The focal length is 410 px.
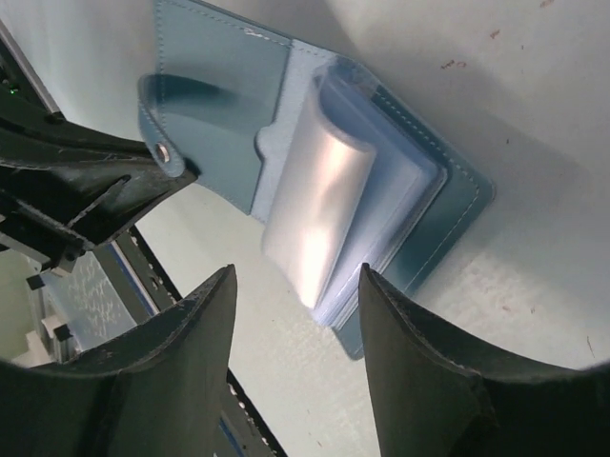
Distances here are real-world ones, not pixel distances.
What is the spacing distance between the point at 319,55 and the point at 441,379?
0.133 metres

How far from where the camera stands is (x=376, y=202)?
148 millimetres

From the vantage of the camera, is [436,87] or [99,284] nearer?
[436,87]

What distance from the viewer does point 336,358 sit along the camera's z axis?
23.0 cm

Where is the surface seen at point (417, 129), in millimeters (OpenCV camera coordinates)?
(40, -35, 146)

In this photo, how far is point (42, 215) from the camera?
22.0cm

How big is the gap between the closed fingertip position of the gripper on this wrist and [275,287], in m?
0.102

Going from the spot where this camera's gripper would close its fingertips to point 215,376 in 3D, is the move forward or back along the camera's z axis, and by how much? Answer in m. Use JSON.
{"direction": "back", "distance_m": 0.044}

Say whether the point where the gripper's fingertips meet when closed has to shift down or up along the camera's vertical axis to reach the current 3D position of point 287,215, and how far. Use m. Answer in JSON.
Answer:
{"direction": "up", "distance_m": 0.022}

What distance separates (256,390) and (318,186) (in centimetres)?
21.9

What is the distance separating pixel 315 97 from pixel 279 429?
258 mm

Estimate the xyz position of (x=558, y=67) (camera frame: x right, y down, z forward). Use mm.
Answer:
(71, -45, 115)

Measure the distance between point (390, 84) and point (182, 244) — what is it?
0.219m

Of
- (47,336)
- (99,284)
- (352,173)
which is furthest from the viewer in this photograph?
(47,336)

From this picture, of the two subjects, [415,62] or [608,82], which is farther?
[415,62]

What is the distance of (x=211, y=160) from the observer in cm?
21.1

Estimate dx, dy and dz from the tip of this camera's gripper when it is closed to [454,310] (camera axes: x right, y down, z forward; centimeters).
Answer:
(6.3, 1.6, 1.6)

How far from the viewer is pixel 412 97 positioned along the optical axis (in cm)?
14.8

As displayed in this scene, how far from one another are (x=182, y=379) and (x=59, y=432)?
1.35 inches

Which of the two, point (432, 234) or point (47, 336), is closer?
point (432, 234)

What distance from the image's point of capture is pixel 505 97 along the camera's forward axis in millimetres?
127

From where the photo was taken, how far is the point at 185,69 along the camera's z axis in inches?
6.85

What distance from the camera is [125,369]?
61mm

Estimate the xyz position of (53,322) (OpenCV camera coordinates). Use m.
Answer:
(-0.523, 0.195, 0.843)

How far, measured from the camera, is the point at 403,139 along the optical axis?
138 mm

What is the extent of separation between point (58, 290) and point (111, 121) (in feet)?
1.711

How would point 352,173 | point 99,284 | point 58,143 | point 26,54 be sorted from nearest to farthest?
point 352,173
point 58,143
point 26,54
point 99,284
